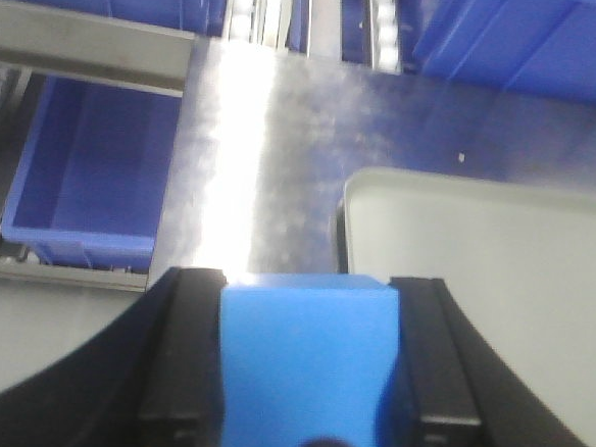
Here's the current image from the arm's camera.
Question: Find the distance between the point at [92, 397] and the blue block at [309, 377]. Answer in centimetres. No need to be exact. Return JSON.
Answer: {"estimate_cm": 4}

Question: Give me the depth of the point at [506, 146]. Answer in centimetres. No need to be exact. Return JSON.
Answer: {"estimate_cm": 49}

Question: What is the Euclidean distance between the point at [7, 314] and the point at [431, 246] (centimetres)? No need to be exact. Return JSON.
Answer: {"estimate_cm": 95}

Question: How big is the depth gap between the point at [325, 42] and the blue block at [309, 377] (centimetres)? No need to be exact. Return JSON.
Answer: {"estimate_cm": 41}

Question: Which object has the greater depth, the point at [7, 314] or the point at [92, 397]? Return JSON.
Answer: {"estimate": "point at [7, 314]"}

Question: What's the distance from my viewpoint to the point at [558, 35] (centimetres)? No need to be exact. Return JSON.
Answer: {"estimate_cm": 48}

Question: Looking at this photo, what's the depth of the point at [315, 313] (centimetres)? No need to be exact. Return JSON.
Answer: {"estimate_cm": 10}

Question: Where along the depth axis is the point at [431, 246], counting from the camera (centimetres)? No need to be exact. Return JSON.
Answer: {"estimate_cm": 40}

